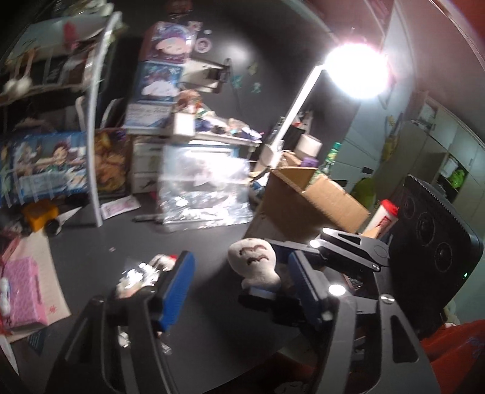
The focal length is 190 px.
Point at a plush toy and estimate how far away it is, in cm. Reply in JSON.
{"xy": [251, 257], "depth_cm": 12.4}
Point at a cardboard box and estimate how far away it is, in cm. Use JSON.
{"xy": [295, 211], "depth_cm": 26.0}
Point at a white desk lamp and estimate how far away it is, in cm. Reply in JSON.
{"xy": [354, 67], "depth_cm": 31.1}
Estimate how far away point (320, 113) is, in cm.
66.7
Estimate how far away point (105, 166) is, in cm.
30.3
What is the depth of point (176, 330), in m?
0.203
